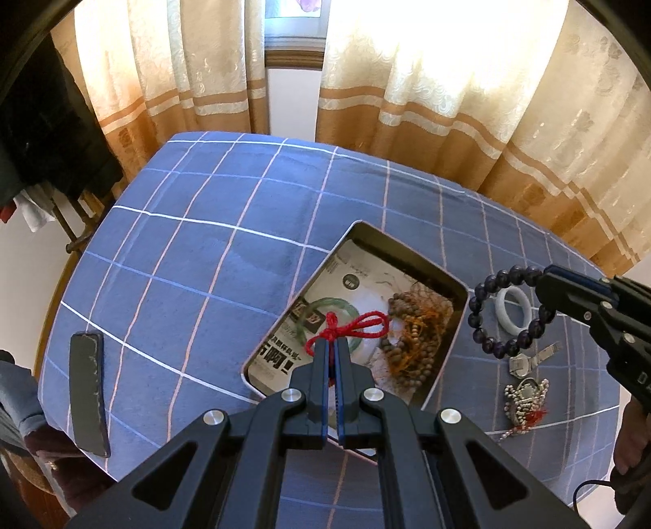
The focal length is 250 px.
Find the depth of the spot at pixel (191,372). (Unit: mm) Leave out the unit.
213
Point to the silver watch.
(527,361)
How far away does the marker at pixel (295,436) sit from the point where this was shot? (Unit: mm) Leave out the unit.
Not in view.
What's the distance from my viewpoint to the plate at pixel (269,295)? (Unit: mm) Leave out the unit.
No plate in this image.
